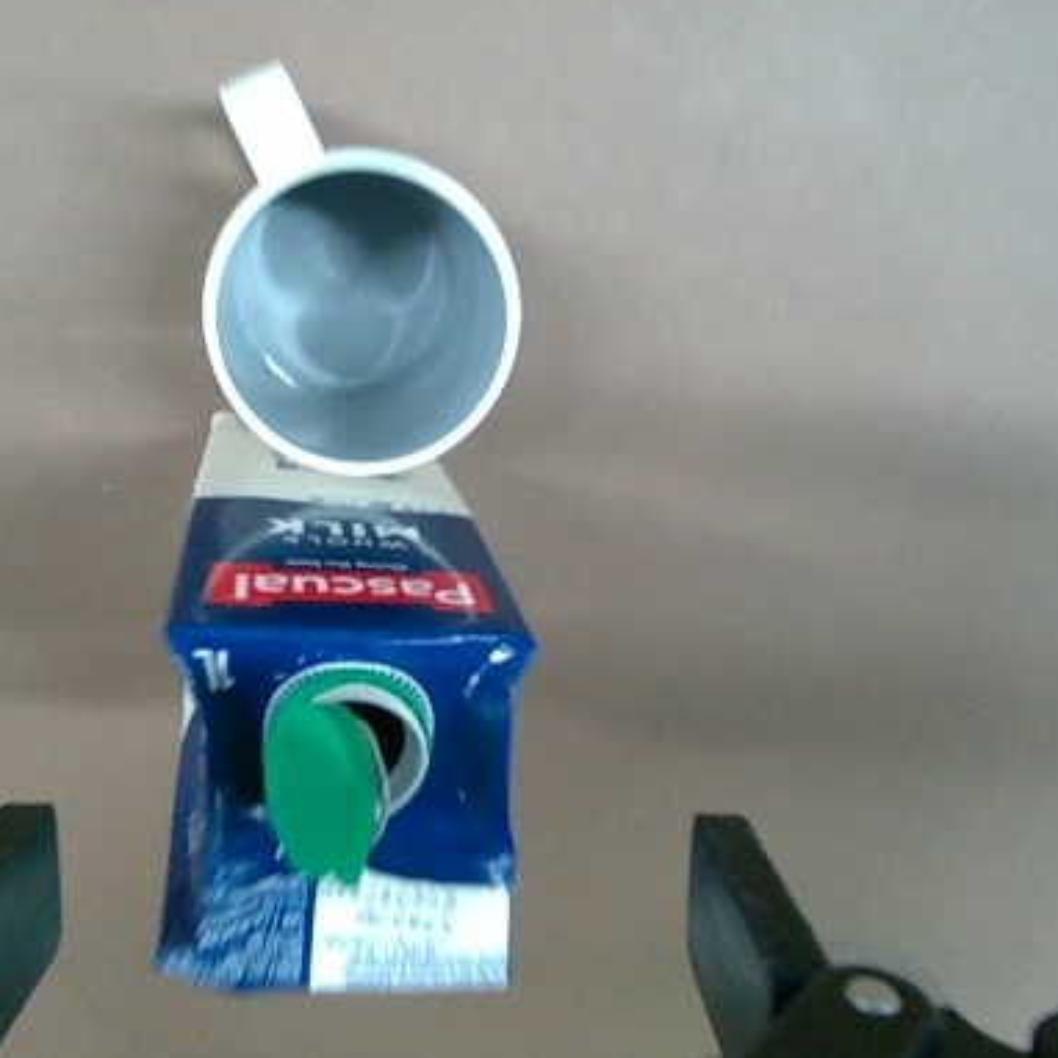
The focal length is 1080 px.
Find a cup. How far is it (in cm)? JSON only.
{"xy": [361, 311], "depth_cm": 36.4}
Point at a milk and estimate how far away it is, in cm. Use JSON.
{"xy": [350, 760], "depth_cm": 18.0}
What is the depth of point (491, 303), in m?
0.292
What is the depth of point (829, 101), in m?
0.371
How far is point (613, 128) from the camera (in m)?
0.363
